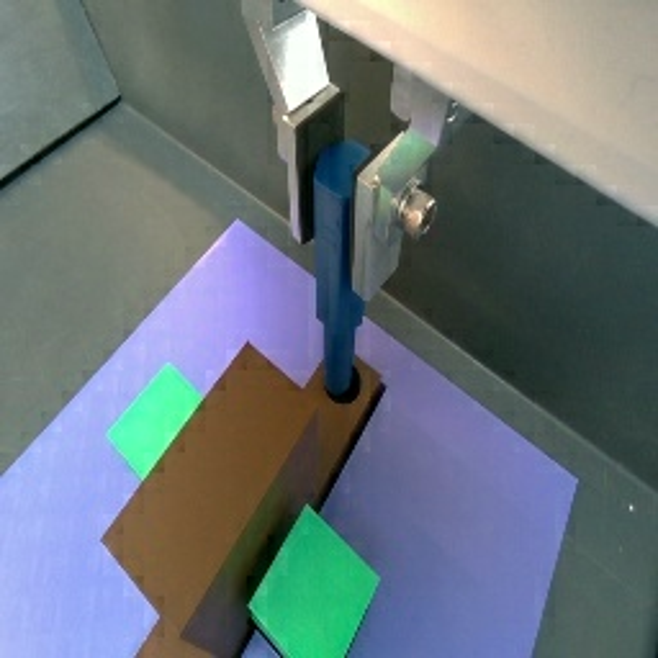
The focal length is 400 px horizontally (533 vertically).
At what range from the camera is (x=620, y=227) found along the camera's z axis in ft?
0.696

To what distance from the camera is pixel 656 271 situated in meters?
0.210

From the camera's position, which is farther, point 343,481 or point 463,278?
point 463,278

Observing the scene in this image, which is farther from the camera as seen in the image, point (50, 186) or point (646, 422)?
point (50, 186)

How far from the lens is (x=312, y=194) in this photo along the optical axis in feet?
0.460

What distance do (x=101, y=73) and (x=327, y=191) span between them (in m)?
0.393

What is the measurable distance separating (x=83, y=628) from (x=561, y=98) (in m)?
0.209

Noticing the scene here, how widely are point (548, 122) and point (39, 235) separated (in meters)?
0.383

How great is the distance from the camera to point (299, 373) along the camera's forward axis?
221 mm

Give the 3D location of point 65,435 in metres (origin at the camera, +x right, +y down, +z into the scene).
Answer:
(-0.129, 0.041, 0.201)

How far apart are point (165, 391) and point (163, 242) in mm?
206

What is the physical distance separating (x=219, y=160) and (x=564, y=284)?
0.942 feet

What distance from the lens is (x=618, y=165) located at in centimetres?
6.1

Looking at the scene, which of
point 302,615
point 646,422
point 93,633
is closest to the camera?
point 302,615

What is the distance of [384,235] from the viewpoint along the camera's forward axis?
116mm

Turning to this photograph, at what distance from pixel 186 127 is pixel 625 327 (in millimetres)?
364

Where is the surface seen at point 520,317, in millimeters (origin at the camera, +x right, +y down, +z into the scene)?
(131, -6, 262)

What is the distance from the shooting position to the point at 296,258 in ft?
1.085

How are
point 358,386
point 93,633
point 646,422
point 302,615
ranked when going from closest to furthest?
1. point 302,615
2. point 93,633
3. point 358,386
4. point 646,422

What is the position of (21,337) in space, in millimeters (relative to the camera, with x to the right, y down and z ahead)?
(-218, 5, 288)

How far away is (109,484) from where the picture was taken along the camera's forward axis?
191mm

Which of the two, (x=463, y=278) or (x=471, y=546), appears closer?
(x=471, y=546)

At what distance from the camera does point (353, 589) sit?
125 millimetres
